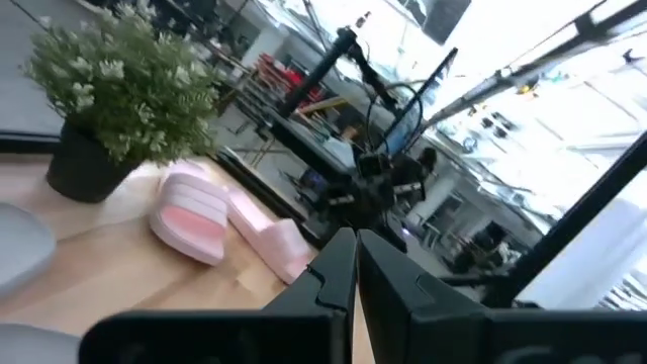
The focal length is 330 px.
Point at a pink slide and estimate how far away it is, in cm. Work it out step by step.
Pixel: (187, 217)
Edges: (159, 198), (226, 223)
Apparent span = √((226 - 159)² + (223 - 198)²) = 72 px
Physical span ≈ 9.4 cm
Distance from the camera = focal length · physical span / apparent span = 330 · 9.4 / 72 = 43.1 cm
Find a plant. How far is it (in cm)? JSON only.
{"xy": [119, 74], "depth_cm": 29.8}
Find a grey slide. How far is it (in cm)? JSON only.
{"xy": [27, 241], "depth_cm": 26.1}
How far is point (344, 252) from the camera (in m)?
0.085
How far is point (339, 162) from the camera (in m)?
1.310
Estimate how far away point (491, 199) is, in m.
4.343
